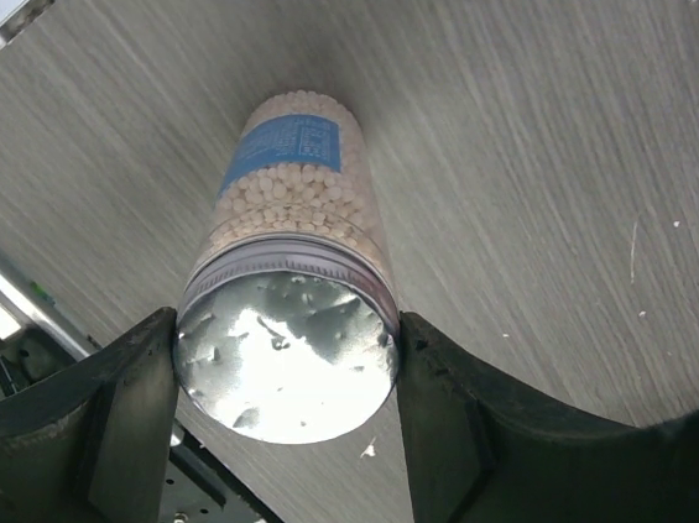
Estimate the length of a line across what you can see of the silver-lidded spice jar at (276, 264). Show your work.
Actual size ~ 4.6 cm
Edge pixels: (202, 254), (388, 281)
Size in pixels = sqrt((388 - 202)**2 + (281 - 254)**2) = 188 px
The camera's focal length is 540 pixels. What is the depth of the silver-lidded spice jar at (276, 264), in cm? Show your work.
Depth = focal length * actual size / size in pixels = 540 * 4.6 / 188 = 13.2 cm
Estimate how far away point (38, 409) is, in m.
0.077
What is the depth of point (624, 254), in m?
0.273
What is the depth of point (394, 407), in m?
0.343
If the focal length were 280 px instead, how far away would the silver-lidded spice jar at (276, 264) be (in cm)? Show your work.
Depth = focal length * actual size / size in pixels = 280 * 4.6 / 188 = 6.9 cm
